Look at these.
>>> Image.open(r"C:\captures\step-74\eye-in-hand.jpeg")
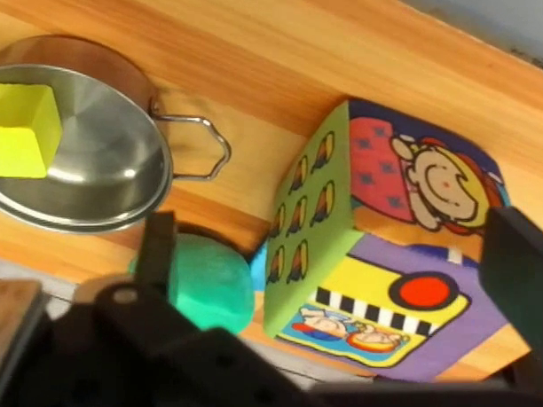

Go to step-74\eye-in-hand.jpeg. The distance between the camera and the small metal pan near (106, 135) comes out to 29.6 cm.
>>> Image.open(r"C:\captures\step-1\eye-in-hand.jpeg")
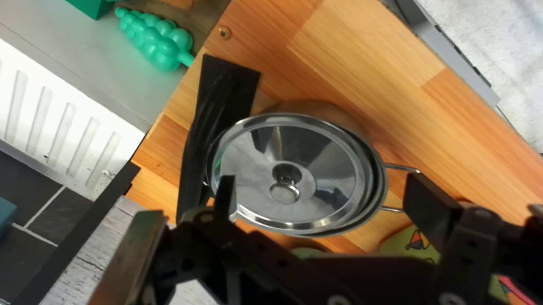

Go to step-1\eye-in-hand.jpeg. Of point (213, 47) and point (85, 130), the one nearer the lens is point (213, 47).
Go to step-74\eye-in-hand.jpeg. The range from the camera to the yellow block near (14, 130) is 26.1 cm.
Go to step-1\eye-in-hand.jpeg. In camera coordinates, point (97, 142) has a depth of 24.8 cm.
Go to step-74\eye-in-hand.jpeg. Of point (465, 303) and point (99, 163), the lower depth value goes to point (465, 303).
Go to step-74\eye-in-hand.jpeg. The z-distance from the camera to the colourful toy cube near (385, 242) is 22.7 cm.
